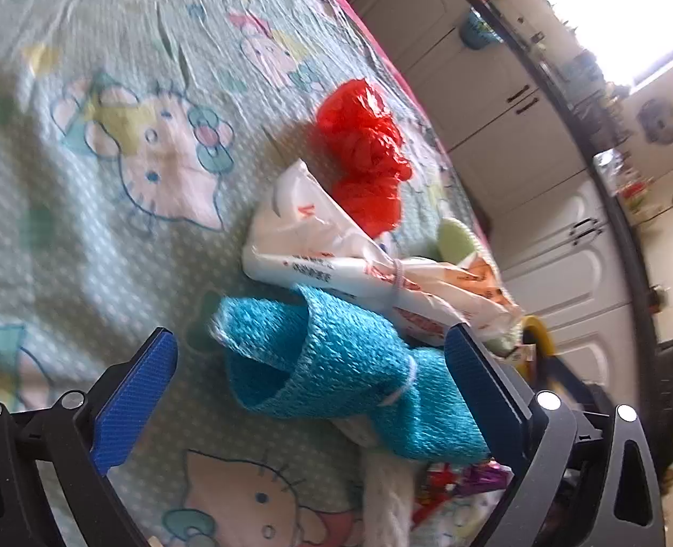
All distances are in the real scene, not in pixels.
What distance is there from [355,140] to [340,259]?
96mm

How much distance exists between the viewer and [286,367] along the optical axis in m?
0.116

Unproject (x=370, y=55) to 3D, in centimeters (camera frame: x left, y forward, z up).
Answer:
(-4.9, 34.5, 26.7)

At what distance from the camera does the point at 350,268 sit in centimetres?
15.8

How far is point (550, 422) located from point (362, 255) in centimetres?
12.0

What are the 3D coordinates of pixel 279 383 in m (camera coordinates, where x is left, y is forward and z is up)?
(0.022, 0.128, -0.045)

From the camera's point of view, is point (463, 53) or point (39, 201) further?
point (463, 53)

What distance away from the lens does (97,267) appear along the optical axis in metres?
0.117

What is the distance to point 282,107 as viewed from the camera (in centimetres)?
22.3

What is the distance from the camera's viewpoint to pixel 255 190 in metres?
0.186

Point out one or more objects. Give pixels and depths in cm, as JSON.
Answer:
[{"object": "cartoon-print tablecloth", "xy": [39, 170], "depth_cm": 10.4}, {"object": "white plastic bag", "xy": [307, 245], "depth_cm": 14.5}, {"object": "crumpled red bag", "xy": [361, 154], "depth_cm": 20.2}]

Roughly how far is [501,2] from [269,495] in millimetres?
2099

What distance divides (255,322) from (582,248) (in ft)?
3.769

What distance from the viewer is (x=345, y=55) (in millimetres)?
313

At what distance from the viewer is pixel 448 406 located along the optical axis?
150mm

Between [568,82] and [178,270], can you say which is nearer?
[178,270]

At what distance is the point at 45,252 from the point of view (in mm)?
102

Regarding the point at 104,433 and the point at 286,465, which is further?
the point at 286,465
